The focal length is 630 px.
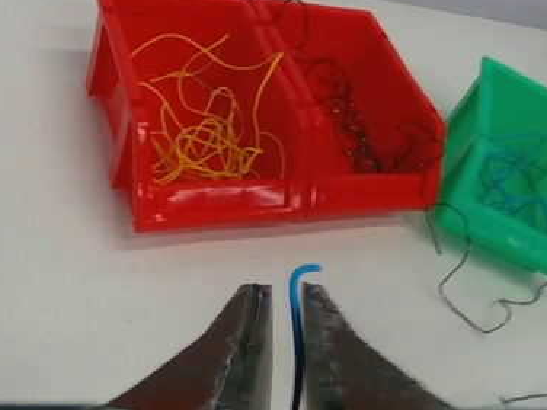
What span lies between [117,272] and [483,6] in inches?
25.25

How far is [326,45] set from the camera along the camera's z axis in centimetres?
54.8

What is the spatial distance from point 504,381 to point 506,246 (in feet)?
0.354

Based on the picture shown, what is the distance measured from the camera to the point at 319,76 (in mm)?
565

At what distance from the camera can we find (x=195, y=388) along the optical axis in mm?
83

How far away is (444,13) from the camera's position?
788 mm

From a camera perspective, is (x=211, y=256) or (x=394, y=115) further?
(x=394, y=115)

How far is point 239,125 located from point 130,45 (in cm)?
10.0

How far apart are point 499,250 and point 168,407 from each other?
0.465 metres

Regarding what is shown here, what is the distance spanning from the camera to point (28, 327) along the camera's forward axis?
0.352 meters

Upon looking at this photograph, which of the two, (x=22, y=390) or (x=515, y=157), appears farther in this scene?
(x=515, y=157)

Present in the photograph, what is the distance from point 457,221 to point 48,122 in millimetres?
313

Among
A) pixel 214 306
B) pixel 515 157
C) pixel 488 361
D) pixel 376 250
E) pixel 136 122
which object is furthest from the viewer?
pixel 515 157

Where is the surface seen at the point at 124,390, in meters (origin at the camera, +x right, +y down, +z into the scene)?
(-0.082, 0.102, 0.346)

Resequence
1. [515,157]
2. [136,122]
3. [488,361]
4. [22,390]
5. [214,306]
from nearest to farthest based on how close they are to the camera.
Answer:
1. [22,390]
2. [136,122]
3. [214,306]
4. [488,361]
5. [515,157]

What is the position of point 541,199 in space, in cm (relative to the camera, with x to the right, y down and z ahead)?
(24.8, -0.5, 57.5)

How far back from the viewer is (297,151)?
16.80 inches

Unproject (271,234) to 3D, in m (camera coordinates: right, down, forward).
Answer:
(-0.001, 0.022, 0.458)

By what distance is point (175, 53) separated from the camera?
491 millimetres

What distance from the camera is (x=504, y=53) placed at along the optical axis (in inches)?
30.58

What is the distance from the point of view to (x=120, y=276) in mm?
392

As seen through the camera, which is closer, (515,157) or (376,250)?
(376,250)

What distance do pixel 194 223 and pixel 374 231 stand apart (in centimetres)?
15.9
